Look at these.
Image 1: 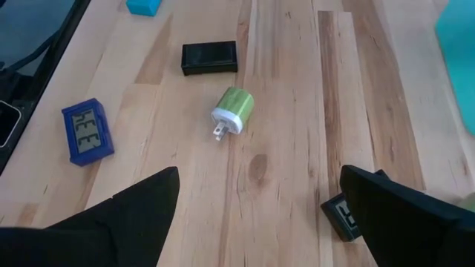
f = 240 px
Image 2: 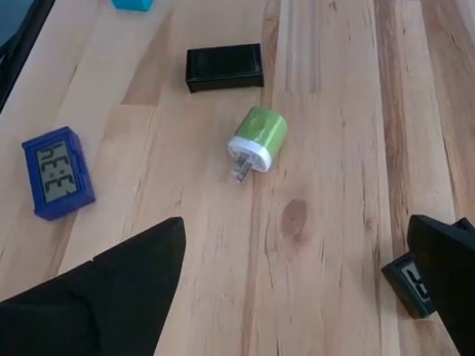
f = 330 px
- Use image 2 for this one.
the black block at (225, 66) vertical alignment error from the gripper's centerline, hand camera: Up: 4.1 cm
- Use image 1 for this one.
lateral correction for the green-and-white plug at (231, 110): Left
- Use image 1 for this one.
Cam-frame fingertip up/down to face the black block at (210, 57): Up
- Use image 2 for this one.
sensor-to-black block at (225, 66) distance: 26.8 cm
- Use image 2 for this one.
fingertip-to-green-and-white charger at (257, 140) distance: 12.1 cm
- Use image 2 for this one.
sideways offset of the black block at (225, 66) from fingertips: Left: 4.9 cm
